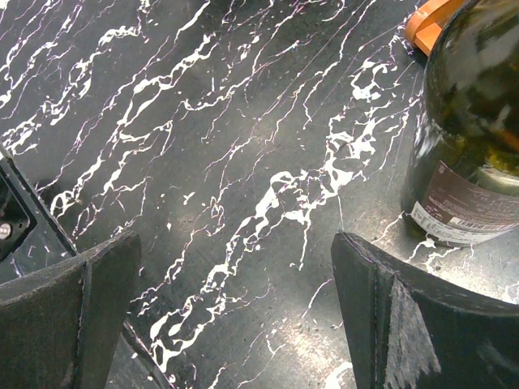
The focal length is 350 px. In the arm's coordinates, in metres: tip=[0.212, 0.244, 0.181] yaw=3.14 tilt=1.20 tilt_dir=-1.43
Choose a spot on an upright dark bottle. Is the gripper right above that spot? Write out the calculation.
Upright dark bottle: at (512, 97)
Where the gripper would land: (313, 273)
Gap right in the image: about 0.099 m
Gap up in the image: about 0.029 m
Image right, in the arm's axes = (cos(yaw), sin(yaw)) = (cos(3.14), sin(3.14)) = (-1.000, 0.002)
Image up, in the arm's axes = (-sin(yaw), cos(yaw)) = (-0.002, -1.000)
Move = gap right * image right + gap up * image up = 0.099 * (-1.000, 0.002) + 0.029 * (-0.002, -1.000) = (-0.099, -0.029) m
Goal = tip + move = (0.212, 0.244) + (-0.099, -0.029) = (0.113, 0.215) m
Distance to move = sqrt((-0.099)^2 + (-0.029)^2) = 0.103 m
Lined up (within 0.02 m)? 0.103 >= 0.02, so no
